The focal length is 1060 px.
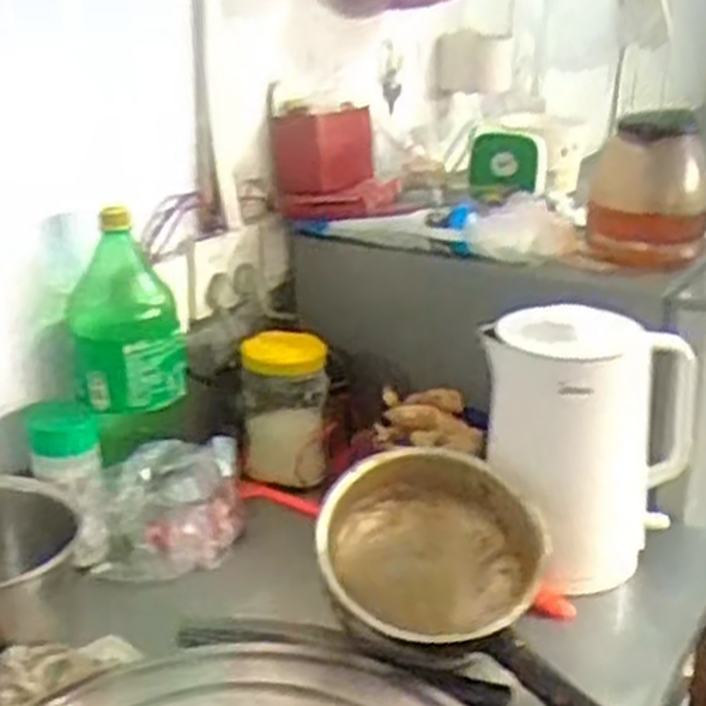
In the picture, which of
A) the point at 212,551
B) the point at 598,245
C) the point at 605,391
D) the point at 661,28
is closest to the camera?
the point at 605,391

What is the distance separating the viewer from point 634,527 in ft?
3.316

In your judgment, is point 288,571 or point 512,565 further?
point 288,571

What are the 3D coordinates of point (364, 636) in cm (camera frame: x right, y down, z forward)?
(0.9, 22.9, 85.7)

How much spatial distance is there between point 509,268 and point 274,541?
38.4cm

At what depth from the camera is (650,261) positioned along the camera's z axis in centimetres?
113.0

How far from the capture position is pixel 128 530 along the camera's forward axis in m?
1.006

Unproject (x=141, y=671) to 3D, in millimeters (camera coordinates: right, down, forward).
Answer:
(-165, 248, 829)

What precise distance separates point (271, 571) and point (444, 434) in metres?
0.223

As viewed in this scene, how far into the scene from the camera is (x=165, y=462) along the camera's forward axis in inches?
38.88

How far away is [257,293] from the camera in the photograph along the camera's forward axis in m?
1.275

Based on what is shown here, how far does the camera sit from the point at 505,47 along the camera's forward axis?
1579 mm

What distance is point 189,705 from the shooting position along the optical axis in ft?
2.565

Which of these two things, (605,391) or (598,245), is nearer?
(605,391)

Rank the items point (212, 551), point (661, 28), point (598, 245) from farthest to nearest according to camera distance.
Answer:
point (661, 28) > point (598, 245) > point (212, 551)

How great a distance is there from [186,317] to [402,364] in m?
0.260

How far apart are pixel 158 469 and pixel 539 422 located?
35.0 centimetres

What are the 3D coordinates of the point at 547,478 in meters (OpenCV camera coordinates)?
(0.173, 0.112, 0.943)

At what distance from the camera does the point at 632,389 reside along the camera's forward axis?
949 millimetres

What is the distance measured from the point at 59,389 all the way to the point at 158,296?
0.580 ft

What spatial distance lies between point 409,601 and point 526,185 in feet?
1.948

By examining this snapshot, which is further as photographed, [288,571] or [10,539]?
[288,571]

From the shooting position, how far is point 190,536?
1.021m
